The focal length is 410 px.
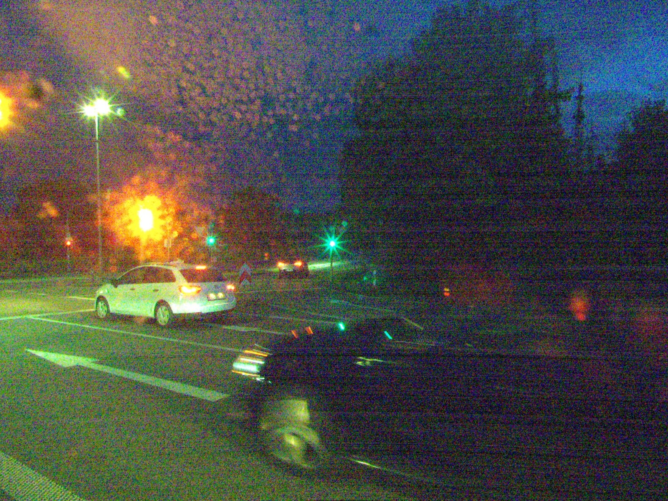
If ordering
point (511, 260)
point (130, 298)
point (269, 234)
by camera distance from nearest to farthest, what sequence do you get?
1. point (130, 298)
2. point (511, 260)
3. point (269, 234)

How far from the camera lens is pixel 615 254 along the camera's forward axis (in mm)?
14813

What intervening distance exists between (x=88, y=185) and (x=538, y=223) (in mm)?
58055

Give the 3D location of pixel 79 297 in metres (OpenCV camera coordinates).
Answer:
(-10.10, 1.82, 16.56)

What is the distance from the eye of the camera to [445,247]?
20391 mm

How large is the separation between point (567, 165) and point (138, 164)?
1769cm

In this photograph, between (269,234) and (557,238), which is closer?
(557,238)

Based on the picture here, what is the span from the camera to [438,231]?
21.9 meters

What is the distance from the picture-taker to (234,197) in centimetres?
6989

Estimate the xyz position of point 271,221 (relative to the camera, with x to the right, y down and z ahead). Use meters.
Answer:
(-10.35, -4.70, 68.87)

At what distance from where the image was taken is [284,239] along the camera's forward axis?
70.7 m

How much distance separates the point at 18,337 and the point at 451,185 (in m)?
14.5

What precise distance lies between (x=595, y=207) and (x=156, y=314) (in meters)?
16.7

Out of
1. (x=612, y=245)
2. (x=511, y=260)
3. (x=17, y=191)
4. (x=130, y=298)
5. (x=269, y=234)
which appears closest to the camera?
(x=130, y=298)

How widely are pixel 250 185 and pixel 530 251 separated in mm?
58430

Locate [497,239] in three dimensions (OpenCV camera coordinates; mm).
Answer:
(7312, -451, 18088)

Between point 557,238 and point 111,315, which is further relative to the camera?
point 557,238

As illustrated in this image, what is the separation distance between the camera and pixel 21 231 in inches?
1952

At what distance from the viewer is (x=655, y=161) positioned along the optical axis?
1673cm

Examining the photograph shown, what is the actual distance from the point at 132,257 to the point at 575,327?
5210 centimetres

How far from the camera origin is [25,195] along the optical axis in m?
49.8

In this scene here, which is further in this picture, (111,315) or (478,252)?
(478,252)

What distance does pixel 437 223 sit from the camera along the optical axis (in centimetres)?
2034
